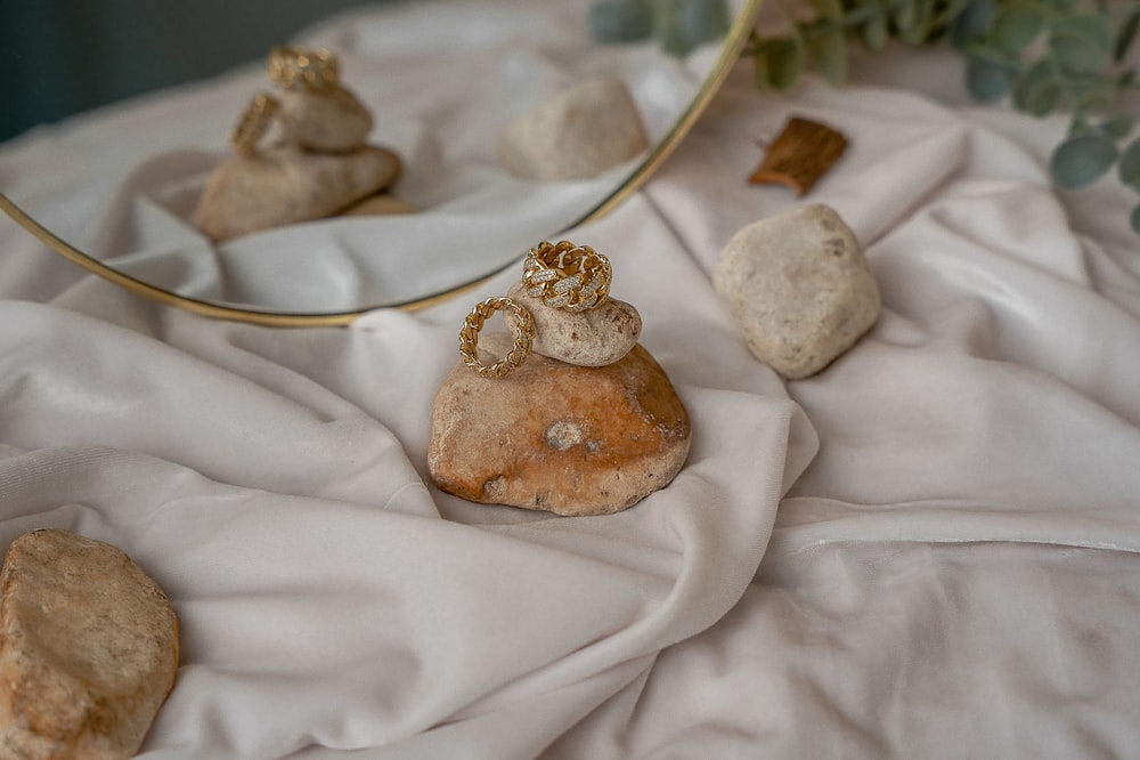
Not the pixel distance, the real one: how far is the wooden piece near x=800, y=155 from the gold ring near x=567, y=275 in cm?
14.9 cm.
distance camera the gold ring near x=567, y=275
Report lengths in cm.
39.2 cm.
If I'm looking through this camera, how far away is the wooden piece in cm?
51.4 cm.
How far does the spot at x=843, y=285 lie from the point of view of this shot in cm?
43.5 cm.
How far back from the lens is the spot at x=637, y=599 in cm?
36.9 cm.
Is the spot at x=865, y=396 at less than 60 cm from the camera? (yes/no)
Yes.
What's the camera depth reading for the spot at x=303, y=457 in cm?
40.8 cm.
